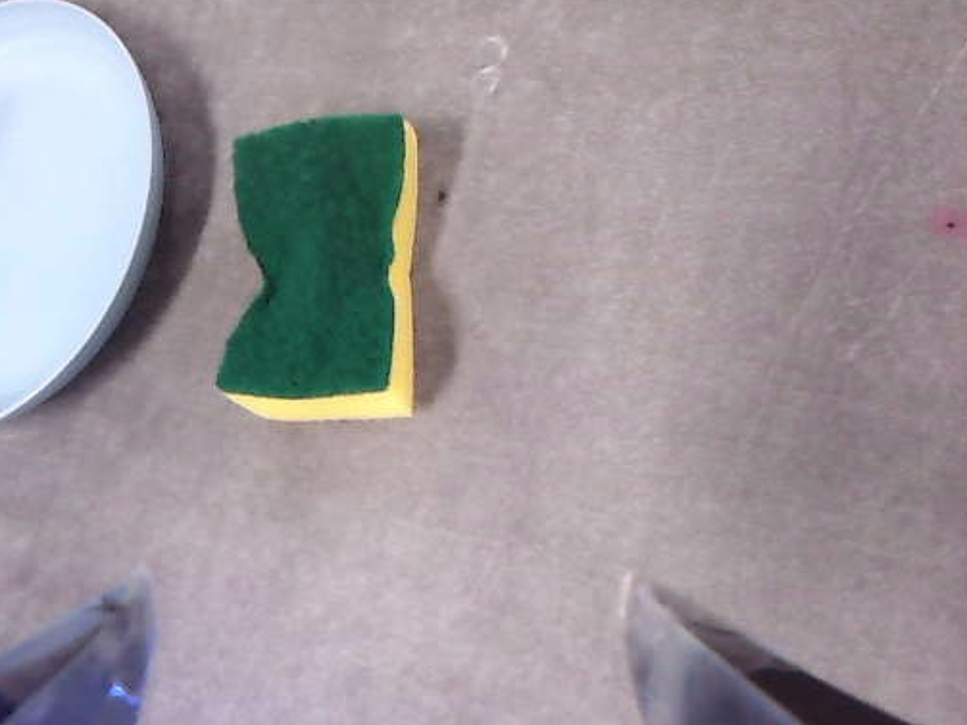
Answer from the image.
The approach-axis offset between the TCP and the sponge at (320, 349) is 0.160m.
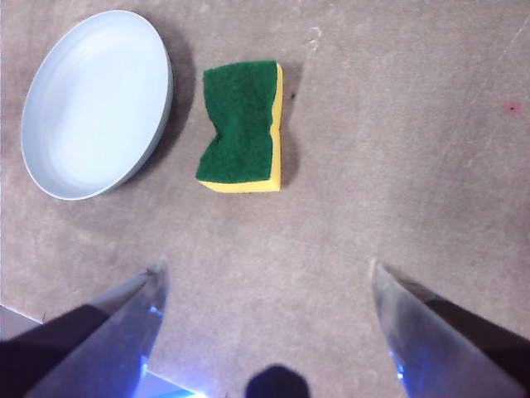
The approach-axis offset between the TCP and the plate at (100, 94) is 0.297m.
